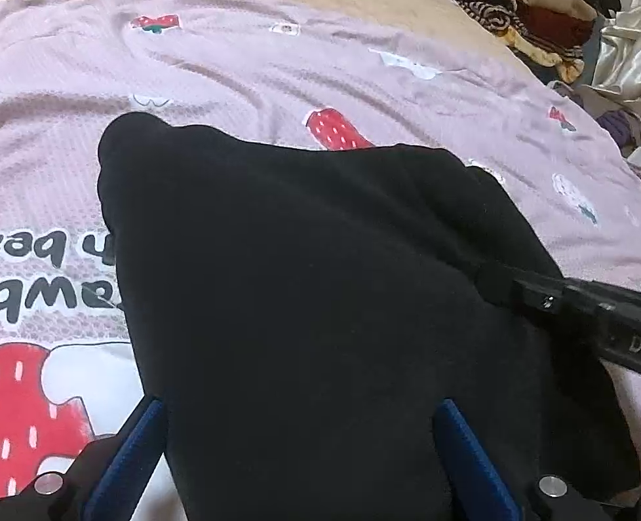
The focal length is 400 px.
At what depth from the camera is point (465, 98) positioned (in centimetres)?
43.3

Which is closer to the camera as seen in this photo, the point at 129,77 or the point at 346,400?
the point at 346,400

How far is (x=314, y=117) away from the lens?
0.299 metres

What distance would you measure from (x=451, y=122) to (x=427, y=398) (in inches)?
12.46

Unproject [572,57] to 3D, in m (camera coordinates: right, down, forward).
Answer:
(1.147, -0.953, 1.406)

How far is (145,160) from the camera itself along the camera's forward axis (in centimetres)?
16.6

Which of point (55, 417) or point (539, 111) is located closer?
point (55, 417)

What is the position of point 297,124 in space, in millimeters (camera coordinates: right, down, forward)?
(-16, -101, 286)

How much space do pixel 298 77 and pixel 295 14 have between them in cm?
19.3

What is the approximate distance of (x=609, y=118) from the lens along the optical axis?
1212 mm

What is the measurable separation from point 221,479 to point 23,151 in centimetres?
22.1

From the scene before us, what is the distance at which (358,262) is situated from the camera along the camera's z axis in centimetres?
15.9

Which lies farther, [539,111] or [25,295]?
[539,111]

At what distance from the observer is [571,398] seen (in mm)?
146

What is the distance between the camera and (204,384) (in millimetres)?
123

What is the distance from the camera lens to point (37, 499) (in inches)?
2.20

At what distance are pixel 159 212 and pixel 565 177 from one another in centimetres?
43.8
